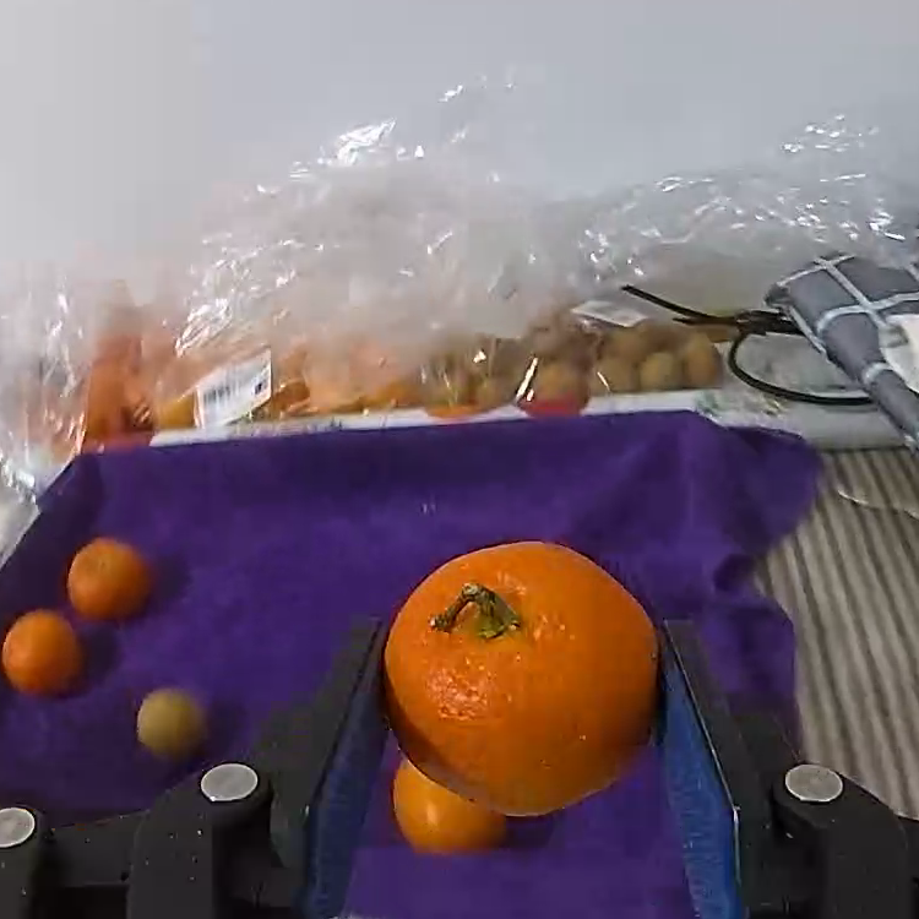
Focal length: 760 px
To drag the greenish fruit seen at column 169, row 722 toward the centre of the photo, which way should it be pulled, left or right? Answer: right
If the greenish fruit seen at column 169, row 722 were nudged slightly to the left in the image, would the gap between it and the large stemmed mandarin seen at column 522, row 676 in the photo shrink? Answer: no
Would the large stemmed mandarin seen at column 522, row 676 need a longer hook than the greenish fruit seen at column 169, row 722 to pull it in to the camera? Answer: no
